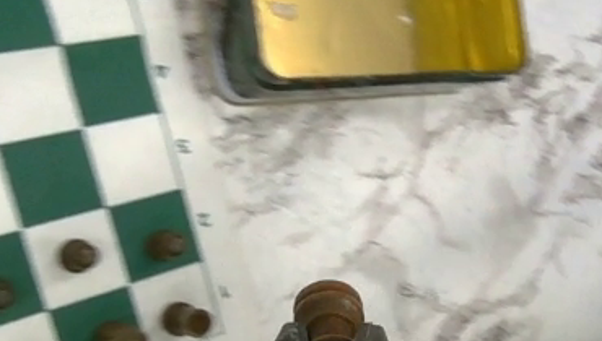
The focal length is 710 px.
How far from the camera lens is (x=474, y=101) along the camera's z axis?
447 millimetres

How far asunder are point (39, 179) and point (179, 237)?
64 millimetres

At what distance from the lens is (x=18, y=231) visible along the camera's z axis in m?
0.31

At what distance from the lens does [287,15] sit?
38.5 centimetres

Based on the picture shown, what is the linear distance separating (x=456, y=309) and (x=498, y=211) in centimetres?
7.2

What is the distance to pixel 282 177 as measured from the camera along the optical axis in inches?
14.86

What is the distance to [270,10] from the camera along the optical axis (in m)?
0.38

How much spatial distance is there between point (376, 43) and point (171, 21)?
0.12 meters

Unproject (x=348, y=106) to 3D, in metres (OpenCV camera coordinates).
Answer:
(0.028, -0.035, 0.401)

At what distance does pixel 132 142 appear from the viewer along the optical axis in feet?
1.12

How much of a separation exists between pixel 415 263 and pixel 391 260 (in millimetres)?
18

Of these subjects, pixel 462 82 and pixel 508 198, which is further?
pixel 508 198

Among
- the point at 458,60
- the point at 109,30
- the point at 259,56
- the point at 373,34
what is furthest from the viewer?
the point at 458,60

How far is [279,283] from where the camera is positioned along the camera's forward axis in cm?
37.0

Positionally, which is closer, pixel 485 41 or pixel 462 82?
pixel 462 82

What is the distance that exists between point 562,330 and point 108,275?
0.31 metres

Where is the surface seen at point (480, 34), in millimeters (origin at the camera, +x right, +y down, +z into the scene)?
(109, -81, 428)

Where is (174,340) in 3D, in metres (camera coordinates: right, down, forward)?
(-0.060, 0.082, 0.340)

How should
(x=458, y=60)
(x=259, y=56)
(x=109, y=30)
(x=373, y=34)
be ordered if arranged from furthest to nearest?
1. (x=458, y=60)
2. (x=373, y=34)
3. (x=109, y=30)
4. (x=259, y=56)

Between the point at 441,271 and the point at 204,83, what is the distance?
0.588 feet

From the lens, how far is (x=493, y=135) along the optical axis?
45.2cm

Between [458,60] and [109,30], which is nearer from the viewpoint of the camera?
[109,30]

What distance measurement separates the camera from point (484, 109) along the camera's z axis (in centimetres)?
45.0
